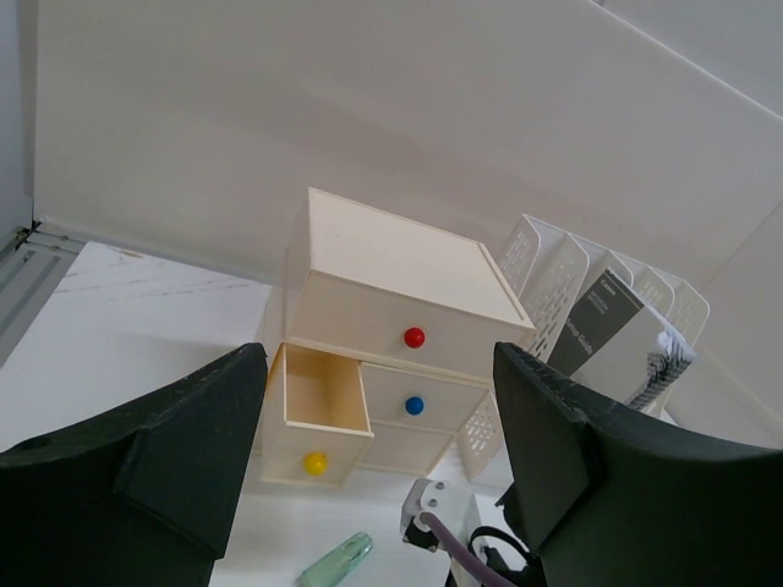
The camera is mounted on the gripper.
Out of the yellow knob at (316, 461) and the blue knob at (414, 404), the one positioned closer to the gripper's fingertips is the yellow knob.
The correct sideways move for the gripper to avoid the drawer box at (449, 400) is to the left.
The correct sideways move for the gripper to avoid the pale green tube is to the right.
